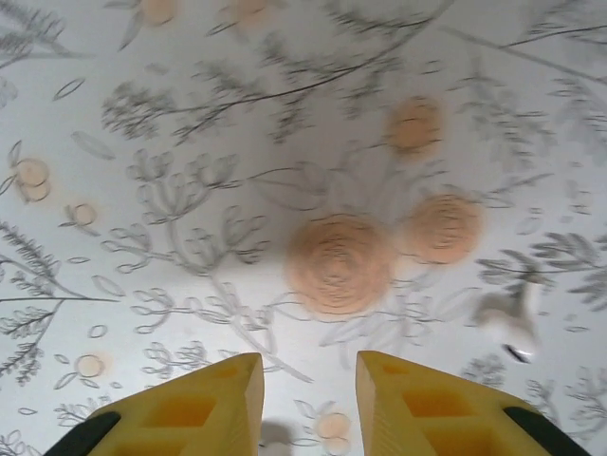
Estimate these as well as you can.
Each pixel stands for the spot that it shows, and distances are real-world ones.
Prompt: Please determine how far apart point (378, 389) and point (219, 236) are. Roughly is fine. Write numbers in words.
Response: Three inches

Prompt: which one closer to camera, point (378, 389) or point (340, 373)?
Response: Point (378, 389)

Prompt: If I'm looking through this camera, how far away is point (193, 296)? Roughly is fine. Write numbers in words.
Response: Five inches

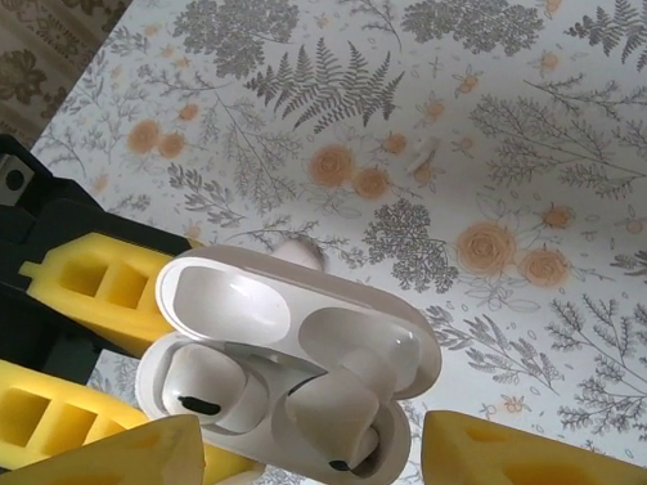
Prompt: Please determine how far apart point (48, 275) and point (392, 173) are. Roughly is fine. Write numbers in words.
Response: Thirteen inches

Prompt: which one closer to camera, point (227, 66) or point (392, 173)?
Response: Point (392, 173)

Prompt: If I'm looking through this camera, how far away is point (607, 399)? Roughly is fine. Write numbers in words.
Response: Thirteen inches

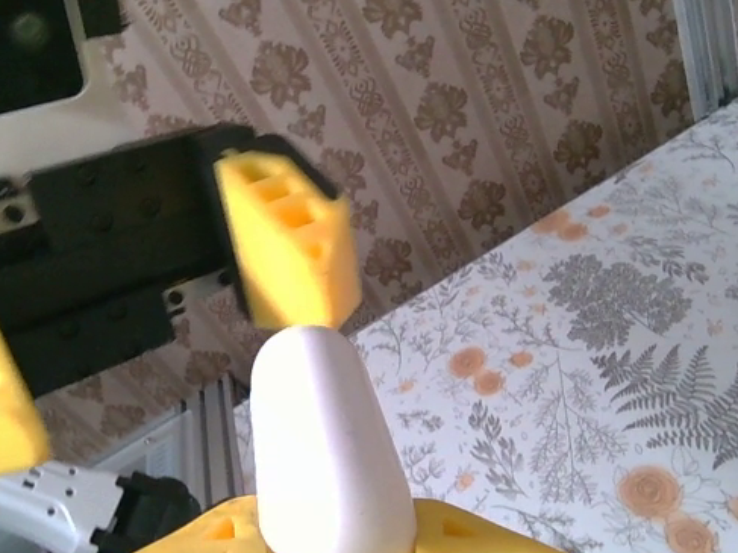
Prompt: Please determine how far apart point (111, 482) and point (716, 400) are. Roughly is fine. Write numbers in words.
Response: Eighteen inches

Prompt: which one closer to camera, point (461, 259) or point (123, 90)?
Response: Point (123, 90)

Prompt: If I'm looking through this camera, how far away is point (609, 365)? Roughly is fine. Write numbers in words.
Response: Twenty-one inches

